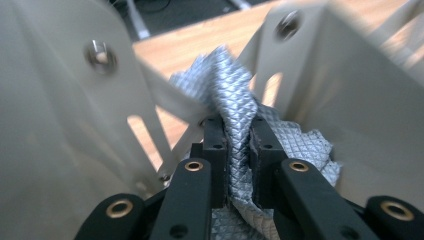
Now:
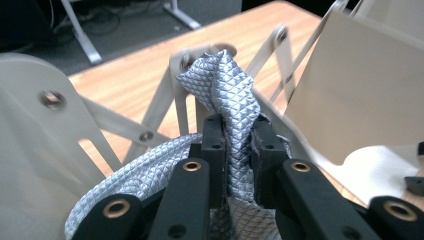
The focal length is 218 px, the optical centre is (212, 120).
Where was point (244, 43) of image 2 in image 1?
hidden
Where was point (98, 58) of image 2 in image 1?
[147, 35]
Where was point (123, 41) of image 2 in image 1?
[172, 20]
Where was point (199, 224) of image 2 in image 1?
on the gripper
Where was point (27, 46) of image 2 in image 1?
hidden
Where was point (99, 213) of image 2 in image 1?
on the gripper
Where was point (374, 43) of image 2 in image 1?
out of view
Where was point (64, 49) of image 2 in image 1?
hidden
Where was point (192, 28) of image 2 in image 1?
[242, 10]
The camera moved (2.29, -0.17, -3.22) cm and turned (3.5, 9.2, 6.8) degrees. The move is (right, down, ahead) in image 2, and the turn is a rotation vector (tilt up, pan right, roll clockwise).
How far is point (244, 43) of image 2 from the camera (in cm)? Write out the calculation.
Same point in image 1: hidden, so can't triangulate
Estimated depth ≈ 39.8 cm
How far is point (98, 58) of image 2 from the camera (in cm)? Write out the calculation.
Same point in image 1: (147, 35)
Lens distortion: small
Corrected for the turn = (147, 35) rotated by (-3.5, -9.2, -6.8) degrees = (99, 56)
Shift in y = 56 - 58 = -2 px, too small to triangulate
Estimated depth ≈ 131.3 cm
